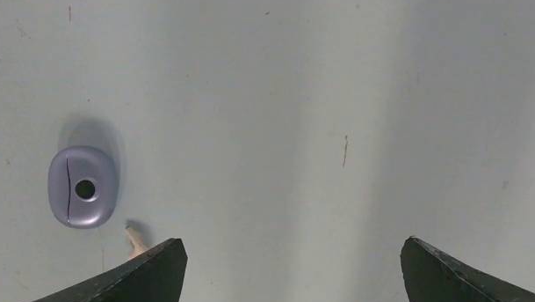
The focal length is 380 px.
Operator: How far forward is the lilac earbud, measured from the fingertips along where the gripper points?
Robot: about 11.1 centimetres
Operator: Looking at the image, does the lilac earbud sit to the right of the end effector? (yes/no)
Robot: no
